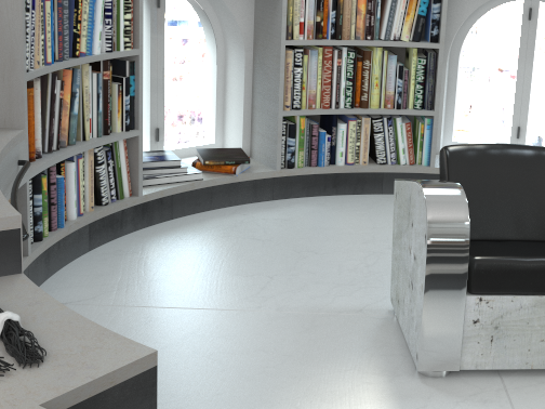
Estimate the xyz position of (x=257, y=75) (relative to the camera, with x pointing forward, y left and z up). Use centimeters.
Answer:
(548, 8, 74)

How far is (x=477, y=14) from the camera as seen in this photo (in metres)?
5.76

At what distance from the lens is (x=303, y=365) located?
11.4 ft

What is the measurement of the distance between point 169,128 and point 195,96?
44.9 inches

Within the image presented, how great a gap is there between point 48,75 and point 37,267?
0.81 m

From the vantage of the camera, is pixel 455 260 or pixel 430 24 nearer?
pixel 455 260

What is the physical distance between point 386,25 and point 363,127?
599 millimetres

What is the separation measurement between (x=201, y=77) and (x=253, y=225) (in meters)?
21.6

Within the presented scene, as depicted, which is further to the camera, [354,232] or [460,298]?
[354,232]

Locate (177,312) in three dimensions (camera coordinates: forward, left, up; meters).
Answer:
(3.90, 0.37, -0.43)

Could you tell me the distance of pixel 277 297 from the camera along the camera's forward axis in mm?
4072

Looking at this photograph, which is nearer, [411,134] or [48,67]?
[48,67]

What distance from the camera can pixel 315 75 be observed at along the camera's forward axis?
5341mm

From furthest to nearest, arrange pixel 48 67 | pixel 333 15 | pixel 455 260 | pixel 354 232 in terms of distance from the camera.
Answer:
pixel 333 15
pixel 354 232
pixel 48 67
pixel 455 260

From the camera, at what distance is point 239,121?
5.62 meters

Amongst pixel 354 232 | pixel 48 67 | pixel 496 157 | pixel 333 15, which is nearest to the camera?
pixel 496 157

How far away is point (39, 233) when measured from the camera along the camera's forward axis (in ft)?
13.5

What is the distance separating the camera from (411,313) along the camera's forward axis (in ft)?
11.4

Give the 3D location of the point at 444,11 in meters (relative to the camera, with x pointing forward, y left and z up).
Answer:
(5.32, -0.97, 1.09)

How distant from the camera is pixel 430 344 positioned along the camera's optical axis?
3324 mm

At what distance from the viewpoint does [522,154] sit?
3.75m

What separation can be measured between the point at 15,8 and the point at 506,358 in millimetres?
2226

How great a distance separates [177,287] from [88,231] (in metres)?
0.61
